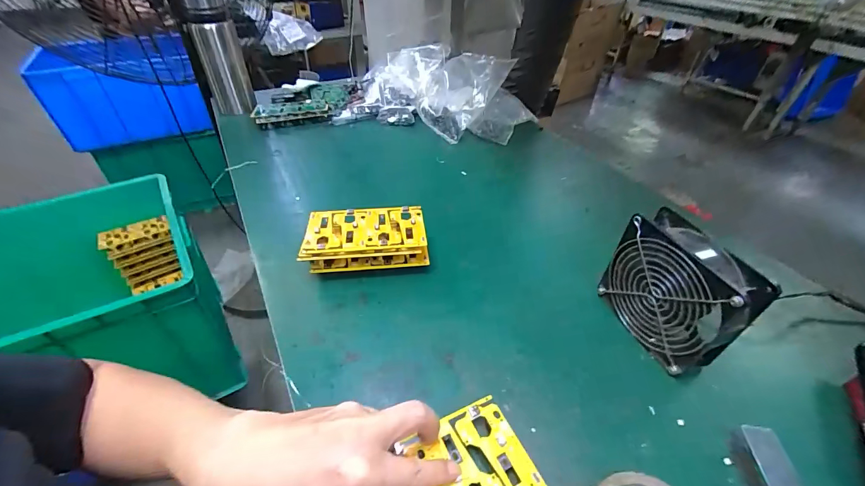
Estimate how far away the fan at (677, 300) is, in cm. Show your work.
Edges: (628, 221), (739, 336)
True size ≈ 15.6 cm
Size in the image = sqrt((739 - 628)^2 + (336 - 221)^2) = 160 px
Focal length ≈ 360 px
Distance = focal length * true size / size in the image = 360 * 15.6 / 160 = 35.1 cm
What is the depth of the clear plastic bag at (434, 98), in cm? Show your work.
Edges: (362, 90), (536, 119)
True size ≈ 37.7 cm
Size in the image = sqrt((536 - 362)^2 + (119 - 90)^2) = 176 px
Distance = focal length * true size / size in the image = 360 * 37.7 / 176 = 77.1 cm
